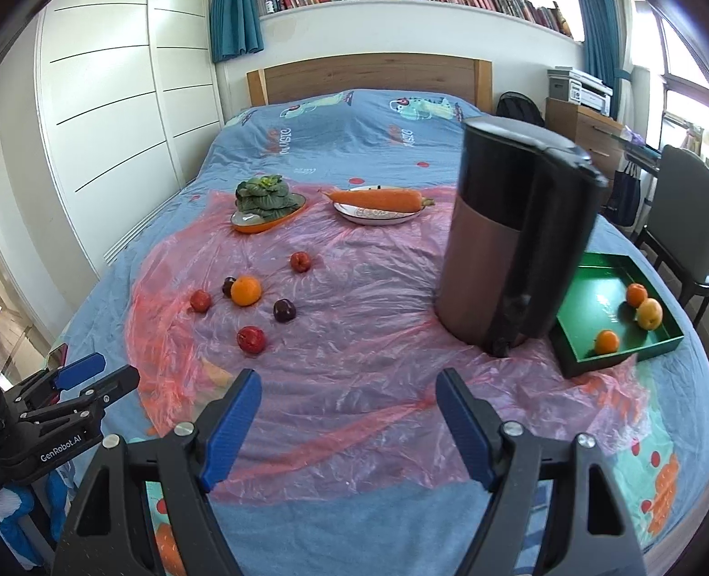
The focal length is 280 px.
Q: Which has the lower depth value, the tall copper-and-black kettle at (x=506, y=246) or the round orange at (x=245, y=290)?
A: tall copper-and-black kettle
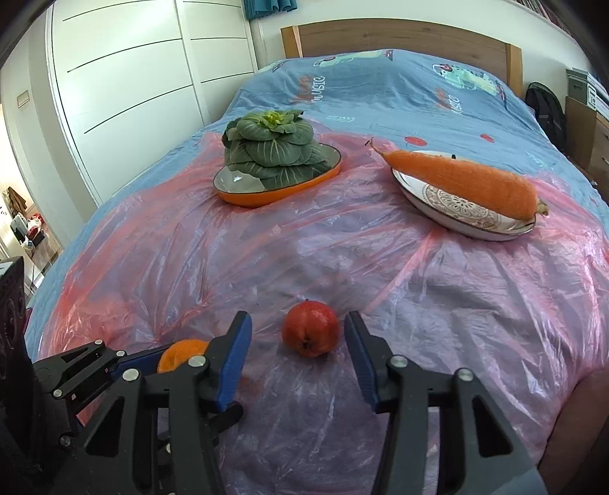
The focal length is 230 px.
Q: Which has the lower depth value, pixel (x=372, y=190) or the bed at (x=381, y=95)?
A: pixel (x=372, y=190)
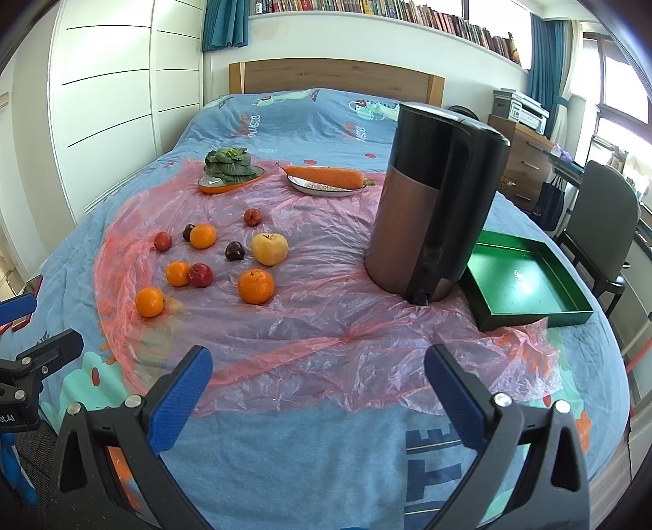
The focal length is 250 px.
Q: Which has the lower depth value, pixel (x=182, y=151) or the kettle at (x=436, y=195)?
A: kettle at (x=436, y=195)
